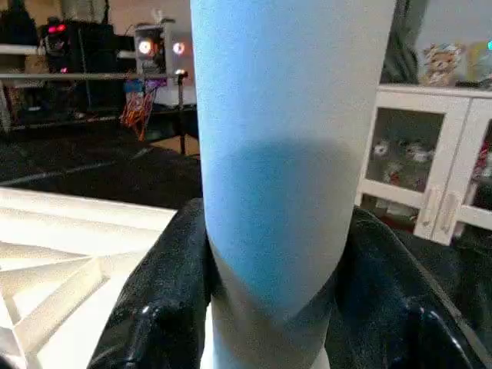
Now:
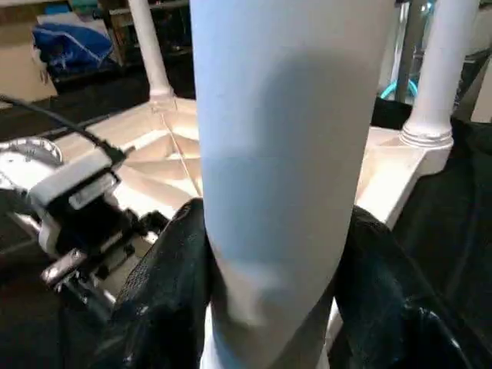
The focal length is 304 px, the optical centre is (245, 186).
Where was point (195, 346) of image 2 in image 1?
on the gripper
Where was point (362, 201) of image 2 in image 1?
hidden
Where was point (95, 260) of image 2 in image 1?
out of view
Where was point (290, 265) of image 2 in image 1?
moved
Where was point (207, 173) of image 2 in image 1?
moved
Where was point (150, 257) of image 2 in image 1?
on the gripper
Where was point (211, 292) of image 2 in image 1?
on the gripper
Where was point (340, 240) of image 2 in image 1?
on the gripper
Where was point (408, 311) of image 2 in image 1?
on the gripper
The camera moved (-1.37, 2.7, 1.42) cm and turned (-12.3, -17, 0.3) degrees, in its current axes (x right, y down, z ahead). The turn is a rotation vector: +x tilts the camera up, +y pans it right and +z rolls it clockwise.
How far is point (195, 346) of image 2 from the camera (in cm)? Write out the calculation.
Match in image 1: it moves with the camera, so can't triangulate
Depth ≈ 6.1 cm
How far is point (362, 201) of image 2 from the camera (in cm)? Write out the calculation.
Match in image 1: hidden, so can't triangulate
Depth ≈ 34.4 cm
